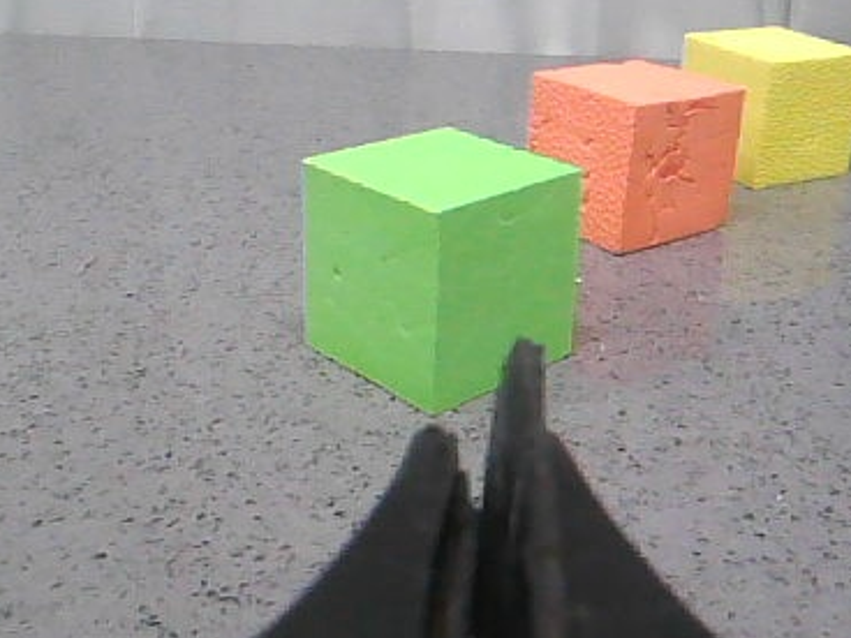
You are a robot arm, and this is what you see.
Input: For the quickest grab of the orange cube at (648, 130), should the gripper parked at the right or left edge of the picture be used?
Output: Right
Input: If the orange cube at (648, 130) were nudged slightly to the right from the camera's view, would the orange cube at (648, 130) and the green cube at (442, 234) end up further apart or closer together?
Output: Further apart
